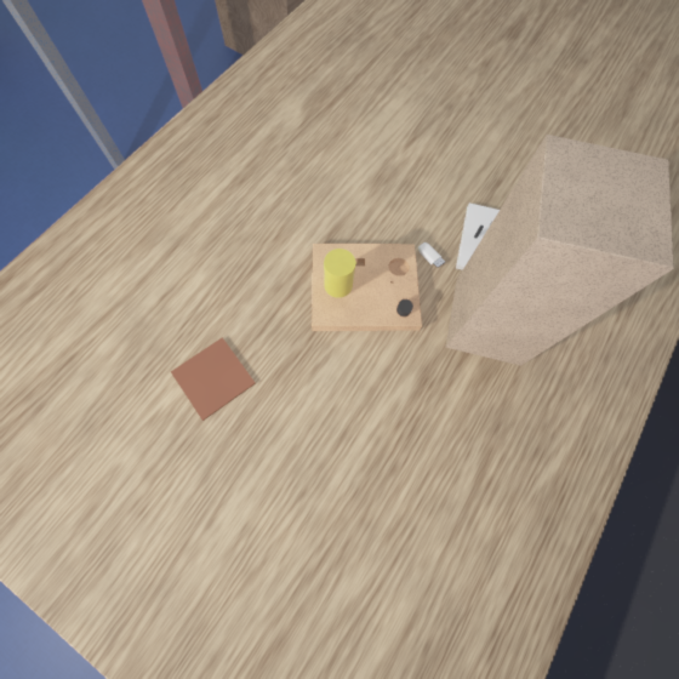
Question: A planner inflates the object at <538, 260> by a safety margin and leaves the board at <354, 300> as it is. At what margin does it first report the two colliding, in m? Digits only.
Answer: 0.04

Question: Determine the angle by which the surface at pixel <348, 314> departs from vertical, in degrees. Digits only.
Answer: 90

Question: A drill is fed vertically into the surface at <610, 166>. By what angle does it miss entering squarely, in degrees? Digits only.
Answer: 0

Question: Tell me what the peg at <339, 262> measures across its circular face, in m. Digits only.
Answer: 0.04

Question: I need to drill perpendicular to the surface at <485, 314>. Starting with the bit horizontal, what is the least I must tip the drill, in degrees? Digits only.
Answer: 0

